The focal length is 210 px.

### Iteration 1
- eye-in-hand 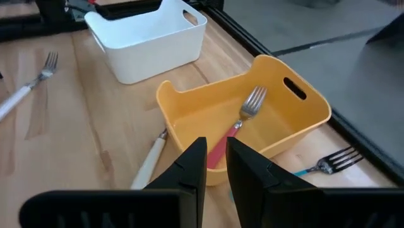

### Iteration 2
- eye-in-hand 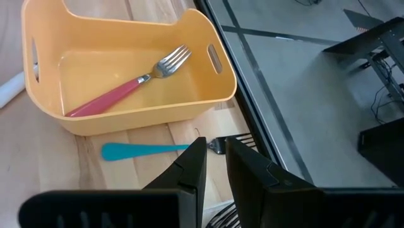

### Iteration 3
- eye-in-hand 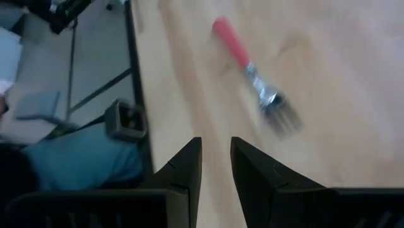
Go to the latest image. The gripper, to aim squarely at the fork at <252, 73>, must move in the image up.
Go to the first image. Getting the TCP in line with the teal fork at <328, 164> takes 0.17 metres right and 0.11 metres down.
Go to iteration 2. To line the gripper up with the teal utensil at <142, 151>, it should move 0.08 metres left and 0.07 metres down.
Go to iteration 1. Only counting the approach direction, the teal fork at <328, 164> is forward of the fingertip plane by 0.15 metres.
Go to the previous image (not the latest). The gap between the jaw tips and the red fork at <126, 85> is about 0.19 metres.
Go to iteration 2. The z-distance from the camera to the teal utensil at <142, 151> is 0.24 metres.
